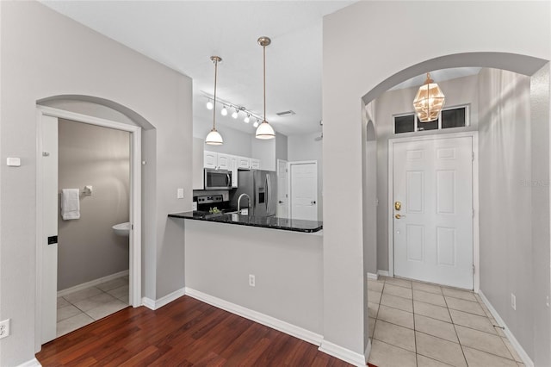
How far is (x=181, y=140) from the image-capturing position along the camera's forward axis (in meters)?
3.00

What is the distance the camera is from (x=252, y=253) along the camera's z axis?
249 cm

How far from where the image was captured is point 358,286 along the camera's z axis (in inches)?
72.7

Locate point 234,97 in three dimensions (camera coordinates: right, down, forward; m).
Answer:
(-0.64, -1.33, 3.74)

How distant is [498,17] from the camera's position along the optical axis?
1401 mm

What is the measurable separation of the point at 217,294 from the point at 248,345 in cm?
82

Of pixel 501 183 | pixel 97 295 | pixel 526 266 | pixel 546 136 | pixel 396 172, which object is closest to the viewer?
pixel 546 136

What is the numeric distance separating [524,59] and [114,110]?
3.31 metres

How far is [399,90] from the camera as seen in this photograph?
357 centimetres

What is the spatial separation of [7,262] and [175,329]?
140cm

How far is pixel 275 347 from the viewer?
205cm

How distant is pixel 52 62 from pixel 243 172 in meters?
3.55

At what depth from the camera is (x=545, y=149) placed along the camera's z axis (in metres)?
1.36

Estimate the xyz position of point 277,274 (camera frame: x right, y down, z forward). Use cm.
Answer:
(2, 88, 233)

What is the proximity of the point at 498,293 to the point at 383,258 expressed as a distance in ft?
4.63

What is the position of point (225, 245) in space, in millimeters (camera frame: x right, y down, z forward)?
(-553, 697, 2689)

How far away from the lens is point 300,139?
635 cm

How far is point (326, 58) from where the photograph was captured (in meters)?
1.99

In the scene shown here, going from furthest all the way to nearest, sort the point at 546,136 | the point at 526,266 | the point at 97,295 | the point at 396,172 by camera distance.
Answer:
the point at 396,172 > the point at 97,295 > the point at 526,266 > the point at 546,136

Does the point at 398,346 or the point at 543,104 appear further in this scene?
the point at 398,346

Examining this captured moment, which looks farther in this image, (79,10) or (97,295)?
(97,295)

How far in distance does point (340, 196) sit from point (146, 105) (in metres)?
2.26
